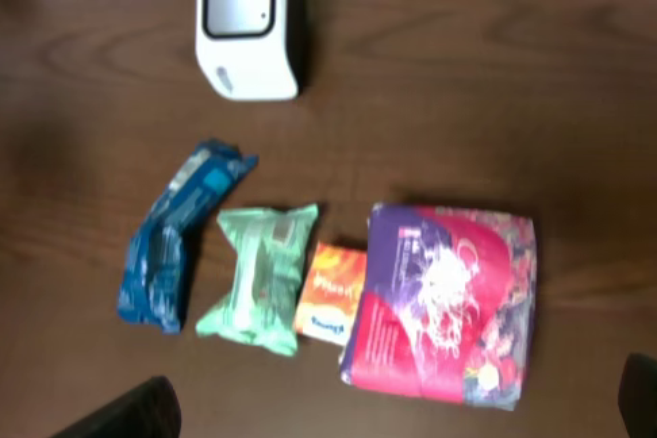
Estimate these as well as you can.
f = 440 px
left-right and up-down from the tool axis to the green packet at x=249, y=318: 4.1 inches left, 4.6 inches down.
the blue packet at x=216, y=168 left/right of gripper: Left.
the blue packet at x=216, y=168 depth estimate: 15.3 inches.
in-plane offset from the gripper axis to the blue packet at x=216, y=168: 6.0 inches left, 1.2 inches down.
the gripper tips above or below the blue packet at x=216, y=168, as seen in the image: Below.
